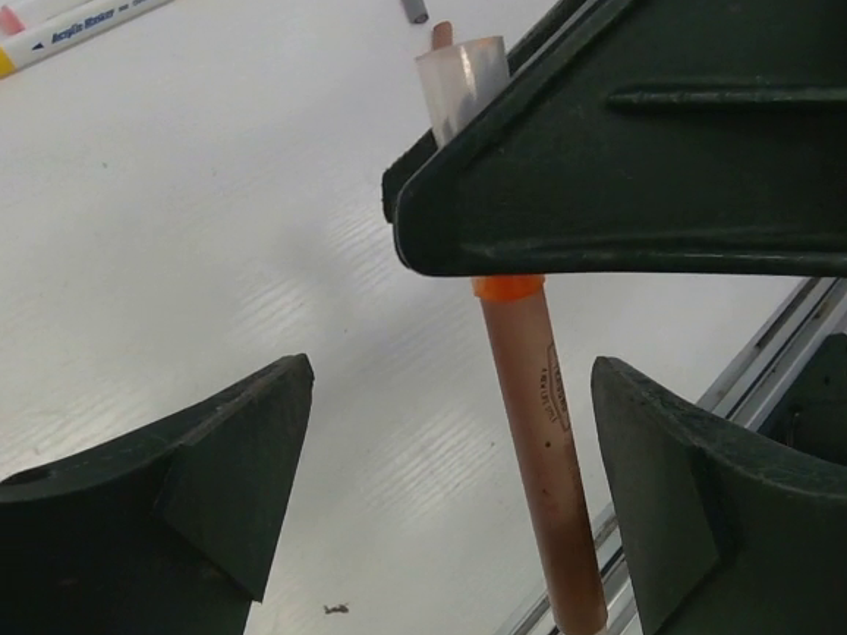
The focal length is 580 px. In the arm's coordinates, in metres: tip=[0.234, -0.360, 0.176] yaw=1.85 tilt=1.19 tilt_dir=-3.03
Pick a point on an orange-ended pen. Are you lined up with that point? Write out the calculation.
Orange-ended pen: pixel (460, 75)
Where the gripper would land if lowered straight down: (450, 367)
Error right in the picture ≈ -0.027 m
Error up in the picture ≈ 0.030 m
Picture right, in the arm's axes = (cos(yaw), sin(yaw)) = (cos(1.85), sin(1.85)) = (-0.276, 0.961)
Picture up, in the arm's axes = (-sin(yaw), cos(yaw)) = (-0.961, -0.276)
Move = error right × picture right + error up × picture up = -0.027 × (-0.276, 0.961) + 0.030 × (-0.961, -0.276) = (-0.021, -0.034) m
Goal = tip + move = (0.234, -0.360) + (-0.021, -0.034) = (0.213, -0.394) m
Distance to move = √((-0.021)² + (-0.034)²) = 0.040 m
Lined up (within 0.02 m)? 0.040 ≥ 0.02, so no
